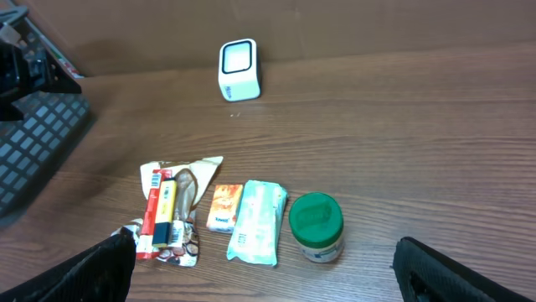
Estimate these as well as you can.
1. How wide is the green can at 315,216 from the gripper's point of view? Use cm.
I'd put it at 6.1 centimeters.
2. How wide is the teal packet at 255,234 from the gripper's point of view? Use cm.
I'd put it at 6.6 centimeters.
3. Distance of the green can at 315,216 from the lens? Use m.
The green can at 315,216 sits about 0.330 meters away.
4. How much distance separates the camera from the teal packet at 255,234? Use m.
Around 0.402 meters.
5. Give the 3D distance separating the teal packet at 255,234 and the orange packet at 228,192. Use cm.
Best guess: 9.1 centimeters.
